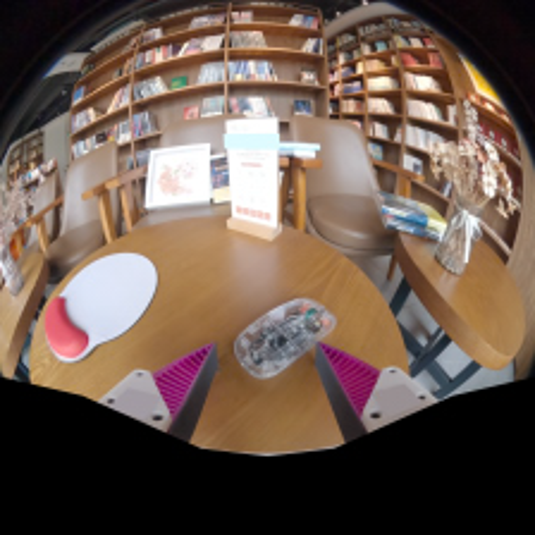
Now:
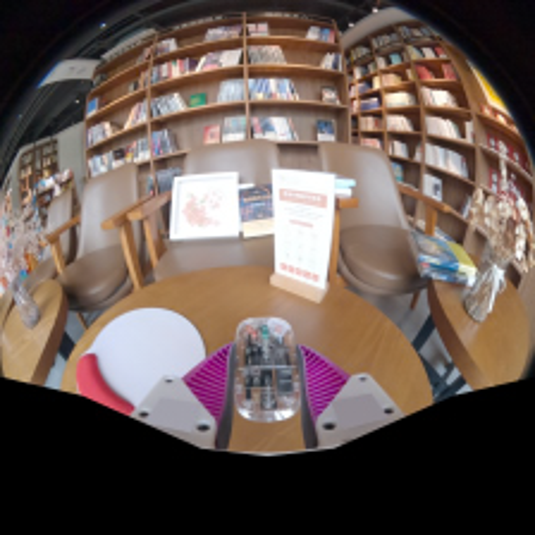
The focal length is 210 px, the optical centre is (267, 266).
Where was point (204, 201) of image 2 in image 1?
[177, 171]
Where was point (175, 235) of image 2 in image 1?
[150, 203]
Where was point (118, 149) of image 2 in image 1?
[100, 132]
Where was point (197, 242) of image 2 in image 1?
[169, 209]
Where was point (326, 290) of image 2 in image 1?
[278, 229]
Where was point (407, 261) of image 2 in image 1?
[376, 222]
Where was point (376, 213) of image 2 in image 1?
[347, 182]
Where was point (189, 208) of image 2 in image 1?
[164, 179]
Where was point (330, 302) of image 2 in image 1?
[283, 240]
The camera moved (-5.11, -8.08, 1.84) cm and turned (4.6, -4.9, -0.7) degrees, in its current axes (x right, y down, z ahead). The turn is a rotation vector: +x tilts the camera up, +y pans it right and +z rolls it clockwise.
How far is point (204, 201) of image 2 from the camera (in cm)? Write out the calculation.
Match in image 1: (177, 171)
Lens distortion: too large to triangulate
Depth by eye ≈ 84.4 cm
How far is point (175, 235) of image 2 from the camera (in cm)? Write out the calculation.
Match in image 1: (150, 203)
Lens distortion: too large to triangulate
Depth by eye ≈ 82.2 cm
